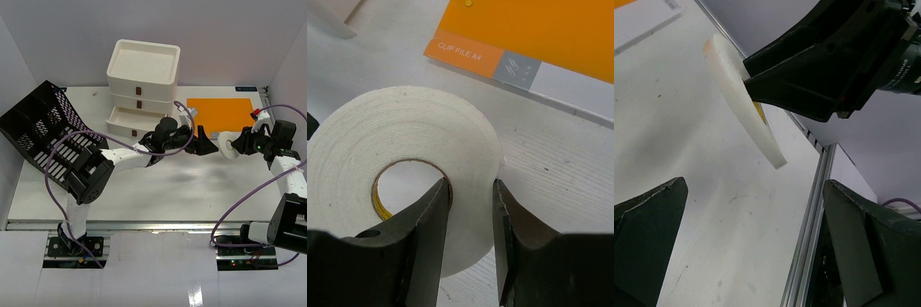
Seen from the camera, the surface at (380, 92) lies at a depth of 12.7 centimetres.
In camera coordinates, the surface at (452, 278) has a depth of 27.0 centimetres.
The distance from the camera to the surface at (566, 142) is 25.9 centimetres.
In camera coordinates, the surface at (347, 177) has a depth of 13.4 centimetres.
